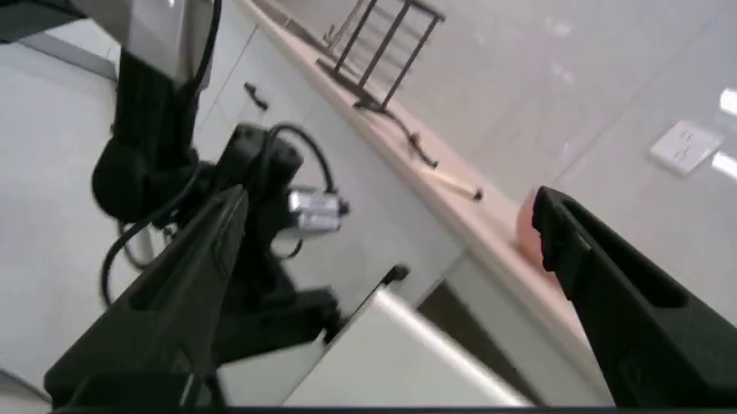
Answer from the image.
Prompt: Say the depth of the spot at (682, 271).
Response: ~74.5 cm

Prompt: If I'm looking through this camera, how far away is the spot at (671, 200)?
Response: ~78.0 cm

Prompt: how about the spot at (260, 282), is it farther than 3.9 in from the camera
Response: Yes

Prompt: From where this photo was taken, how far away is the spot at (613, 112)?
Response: ~88.1 cm

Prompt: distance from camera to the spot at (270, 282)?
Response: ~24.5 cm

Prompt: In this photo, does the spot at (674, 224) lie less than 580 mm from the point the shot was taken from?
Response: No

